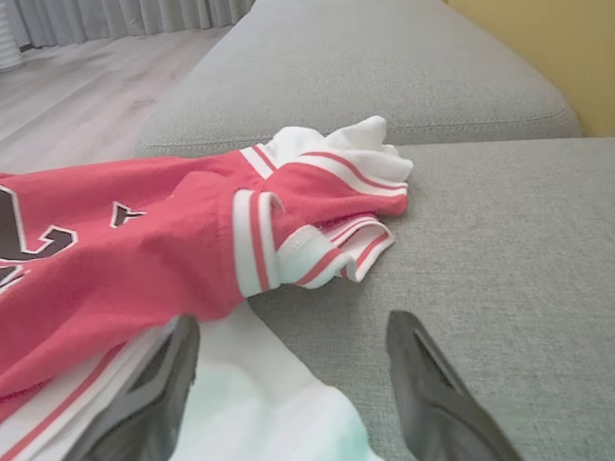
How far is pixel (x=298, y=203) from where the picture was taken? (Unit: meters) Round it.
0.25 meters
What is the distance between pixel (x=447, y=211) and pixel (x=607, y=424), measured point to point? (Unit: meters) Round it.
0.15 meters
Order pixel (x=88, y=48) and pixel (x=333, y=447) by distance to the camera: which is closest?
Pixel (x=333, y=447)
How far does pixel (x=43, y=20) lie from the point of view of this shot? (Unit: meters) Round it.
3.49 meters
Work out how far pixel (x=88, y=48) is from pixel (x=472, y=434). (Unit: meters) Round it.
3.74 meters
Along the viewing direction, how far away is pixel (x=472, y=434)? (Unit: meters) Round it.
0.07 meters
